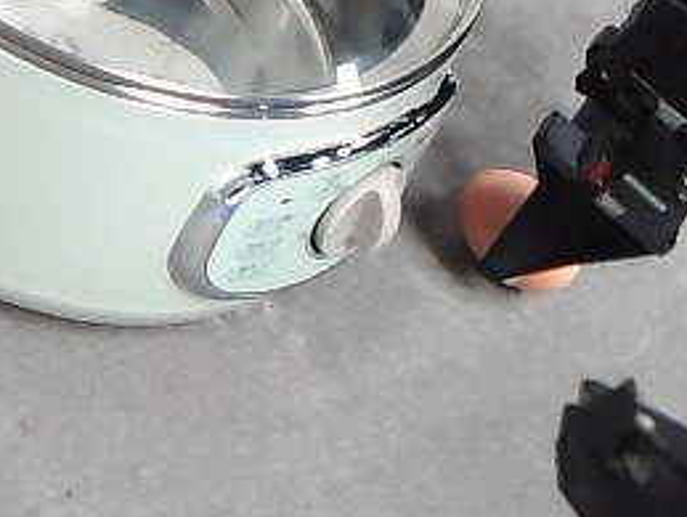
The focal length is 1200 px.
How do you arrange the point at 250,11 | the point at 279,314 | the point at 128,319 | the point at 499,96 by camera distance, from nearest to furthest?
1. the point at 128,319
2. the point at 279,314
3. the point at 250,11
4. the point at 499,96

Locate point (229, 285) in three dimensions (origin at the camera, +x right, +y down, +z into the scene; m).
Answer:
(-0.037, 0.009, 0.396)

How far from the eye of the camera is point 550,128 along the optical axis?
0.47m

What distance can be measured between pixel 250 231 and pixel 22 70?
0.09 meters

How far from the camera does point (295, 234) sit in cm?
39.5

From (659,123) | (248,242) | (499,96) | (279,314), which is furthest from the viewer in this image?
(499,96)

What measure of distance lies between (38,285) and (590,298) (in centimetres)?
26.1

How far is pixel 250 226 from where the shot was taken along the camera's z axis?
0.38 metres

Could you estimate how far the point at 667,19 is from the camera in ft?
1.40

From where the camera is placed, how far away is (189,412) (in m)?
0.44

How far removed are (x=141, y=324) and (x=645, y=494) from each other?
12.56 inches

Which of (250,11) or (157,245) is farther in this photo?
(250,11)

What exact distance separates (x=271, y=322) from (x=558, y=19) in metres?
0.29

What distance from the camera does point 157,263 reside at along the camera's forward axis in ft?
1.26

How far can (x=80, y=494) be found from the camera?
0.41m

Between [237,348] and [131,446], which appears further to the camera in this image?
[237,348]

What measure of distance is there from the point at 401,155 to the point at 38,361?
150mm

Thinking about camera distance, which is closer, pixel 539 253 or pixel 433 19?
pixel 433 19

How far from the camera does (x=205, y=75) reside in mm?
523

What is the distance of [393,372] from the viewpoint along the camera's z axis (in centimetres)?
48.6

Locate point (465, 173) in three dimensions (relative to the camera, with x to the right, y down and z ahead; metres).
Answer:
(0.056, -0.040, 0.571)

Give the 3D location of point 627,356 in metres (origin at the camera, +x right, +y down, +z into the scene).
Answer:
(0.119, 0.041, 0.540)

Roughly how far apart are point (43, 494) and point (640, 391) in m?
0.26
